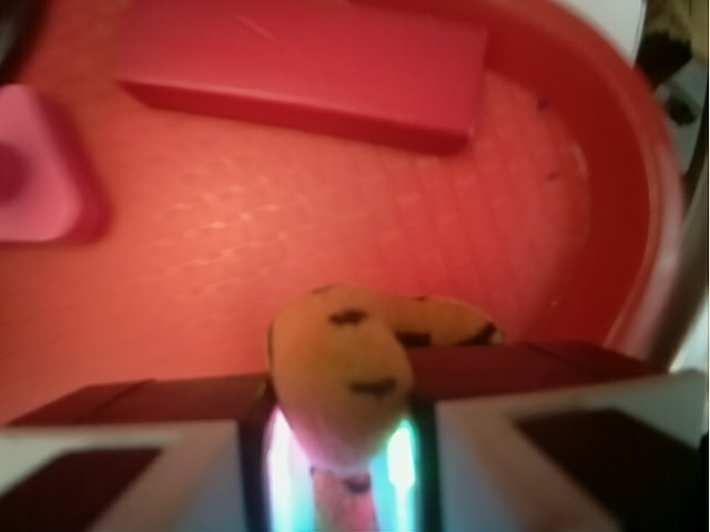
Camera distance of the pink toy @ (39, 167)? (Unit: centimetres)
9.1
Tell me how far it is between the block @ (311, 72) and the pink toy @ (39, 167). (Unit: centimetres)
7.6
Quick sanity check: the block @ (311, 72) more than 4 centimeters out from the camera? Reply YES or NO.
YES
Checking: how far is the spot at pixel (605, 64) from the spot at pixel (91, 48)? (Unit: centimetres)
14.7
